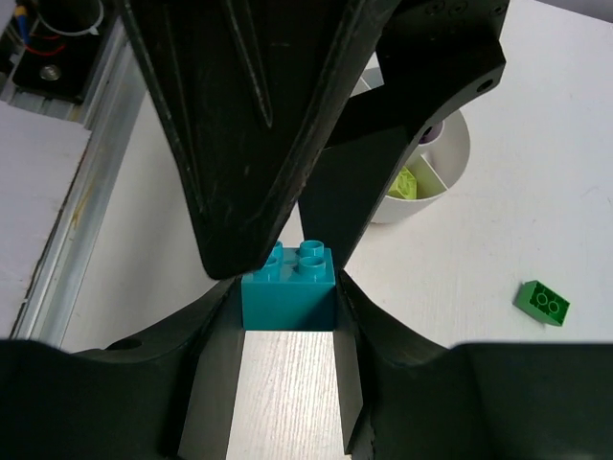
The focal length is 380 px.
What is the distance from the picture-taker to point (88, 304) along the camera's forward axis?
0.355m

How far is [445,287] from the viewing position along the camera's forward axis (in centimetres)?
42.8

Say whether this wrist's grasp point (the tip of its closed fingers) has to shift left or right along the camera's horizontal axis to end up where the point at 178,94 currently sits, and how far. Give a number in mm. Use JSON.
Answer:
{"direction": "left", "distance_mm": 23}

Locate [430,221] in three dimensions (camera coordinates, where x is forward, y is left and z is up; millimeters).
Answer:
(447, -148, 17)

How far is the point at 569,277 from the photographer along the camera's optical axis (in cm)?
46.1

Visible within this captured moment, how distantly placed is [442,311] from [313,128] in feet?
1.266

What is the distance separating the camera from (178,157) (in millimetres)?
88

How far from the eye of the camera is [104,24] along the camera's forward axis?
16.66 inches

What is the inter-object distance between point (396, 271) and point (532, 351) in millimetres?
398

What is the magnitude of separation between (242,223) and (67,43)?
0.463m

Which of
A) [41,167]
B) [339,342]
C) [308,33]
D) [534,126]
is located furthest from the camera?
[534,126]

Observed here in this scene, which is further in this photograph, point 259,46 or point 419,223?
point 419,223

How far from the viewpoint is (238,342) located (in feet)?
0.417

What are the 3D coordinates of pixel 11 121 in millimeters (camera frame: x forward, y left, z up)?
(385, 307, 119)

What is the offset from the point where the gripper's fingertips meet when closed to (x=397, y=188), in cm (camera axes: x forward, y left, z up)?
(19.3, -8.8, 6.0)

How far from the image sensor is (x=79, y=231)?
374mm

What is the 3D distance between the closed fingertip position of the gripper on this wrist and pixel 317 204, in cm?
3.6

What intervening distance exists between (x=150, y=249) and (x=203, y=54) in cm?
33.0

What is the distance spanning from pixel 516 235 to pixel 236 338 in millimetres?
446

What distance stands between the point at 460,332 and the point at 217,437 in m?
0.375

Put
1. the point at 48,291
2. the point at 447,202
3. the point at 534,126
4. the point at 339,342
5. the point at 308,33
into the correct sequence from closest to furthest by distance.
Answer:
the point at 308,33, the point at 339,342, the point at 48,291, the point at 447,202, the point at 534,126

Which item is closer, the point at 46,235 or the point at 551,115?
the point at 46,235

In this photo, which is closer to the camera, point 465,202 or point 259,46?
point 259,46

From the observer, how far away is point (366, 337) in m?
0.082

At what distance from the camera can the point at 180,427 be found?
7.0 cm

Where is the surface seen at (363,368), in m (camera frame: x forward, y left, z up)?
(0.073, -0.011, -0.026)

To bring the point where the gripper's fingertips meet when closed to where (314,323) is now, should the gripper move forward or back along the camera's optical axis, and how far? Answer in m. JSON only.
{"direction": "back", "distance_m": 0.021}
